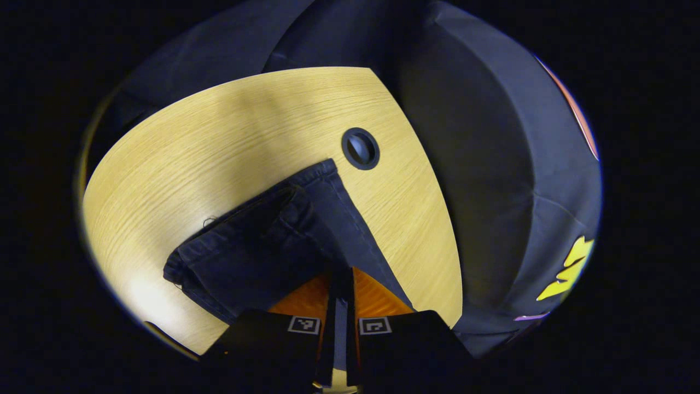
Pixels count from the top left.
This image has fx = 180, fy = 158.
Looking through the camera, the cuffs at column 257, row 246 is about 4.7 in away.
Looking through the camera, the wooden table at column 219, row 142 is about 4.5 in away.
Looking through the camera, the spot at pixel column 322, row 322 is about 2.5 in away.
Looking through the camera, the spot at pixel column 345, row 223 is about 6.9 in away.
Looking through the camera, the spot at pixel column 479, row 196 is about 10.6 in away.
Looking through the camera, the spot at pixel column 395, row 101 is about 10.9 in away.
